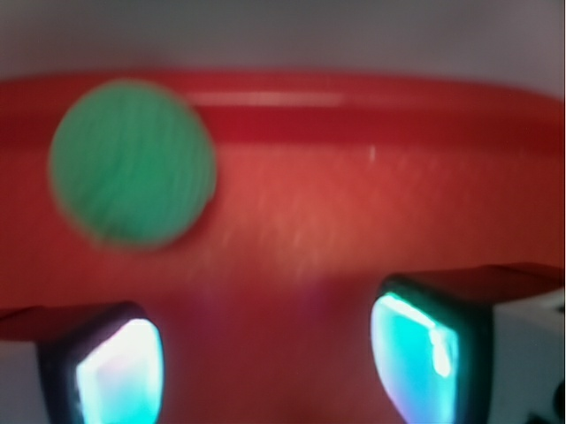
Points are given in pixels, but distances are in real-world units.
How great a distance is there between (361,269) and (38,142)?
125 mm

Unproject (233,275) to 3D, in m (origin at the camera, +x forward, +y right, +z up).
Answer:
(0.100, -0.012, -0.020)

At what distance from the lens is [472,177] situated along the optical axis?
0.109m

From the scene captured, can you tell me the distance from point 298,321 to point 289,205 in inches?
1.59

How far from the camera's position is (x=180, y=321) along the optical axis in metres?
0.098

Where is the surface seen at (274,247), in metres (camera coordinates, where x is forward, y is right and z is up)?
(0.102, 0.002, -0.011)

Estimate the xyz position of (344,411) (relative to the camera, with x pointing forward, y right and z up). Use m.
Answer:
(0.098, 0.026, -0.068)

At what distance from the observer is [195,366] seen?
97 mm

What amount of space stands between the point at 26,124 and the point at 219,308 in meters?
0.095

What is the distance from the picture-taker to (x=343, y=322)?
101 millimetres

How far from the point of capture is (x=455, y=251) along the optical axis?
0.105 metres

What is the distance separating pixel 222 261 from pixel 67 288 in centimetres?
5.5

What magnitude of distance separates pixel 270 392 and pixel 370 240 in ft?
0.208

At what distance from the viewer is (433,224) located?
10.6 cm

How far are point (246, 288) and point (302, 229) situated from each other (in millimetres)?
28

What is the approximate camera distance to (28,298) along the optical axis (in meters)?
0.096

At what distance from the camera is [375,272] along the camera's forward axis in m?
0.103

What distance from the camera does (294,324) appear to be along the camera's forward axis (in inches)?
3.94
